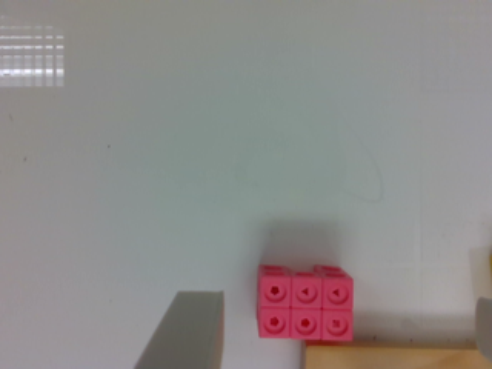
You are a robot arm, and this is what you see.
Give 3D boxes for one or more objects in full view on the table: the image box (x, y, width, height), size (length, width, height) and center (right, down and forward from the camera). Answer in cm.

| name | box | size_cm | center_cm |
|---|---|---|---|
| pink cube block | [258, 264, 34, 44] | [2.2, 2.1, 3.5] | [1.8, 6.6, 31.4] |
| pink cube block | [315, 266, 39, 45] | [2.4, 2.0, 3.6] | [5.7, 6.7, 31.4] |

